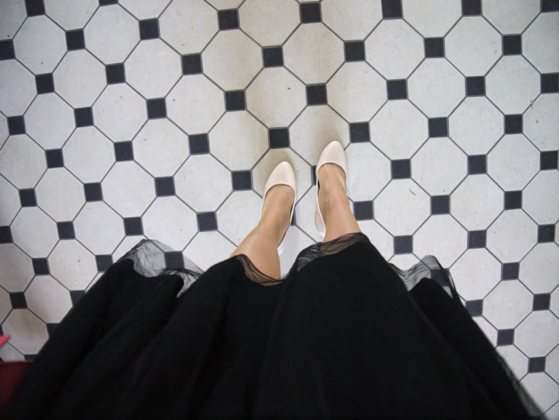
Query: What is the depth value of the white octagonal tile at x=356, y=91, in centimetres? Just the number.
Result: 107
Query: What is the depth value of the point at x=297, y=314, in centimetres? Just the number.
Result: 59
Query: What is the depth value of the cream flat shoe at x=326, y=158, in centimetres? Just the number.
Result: 105
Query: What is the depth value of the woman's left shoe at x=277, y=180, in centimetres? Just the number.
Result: 105
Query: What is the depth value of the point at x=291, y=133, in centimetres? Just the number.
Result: 108
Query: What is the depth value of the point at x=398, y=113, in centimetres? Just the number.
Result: 108
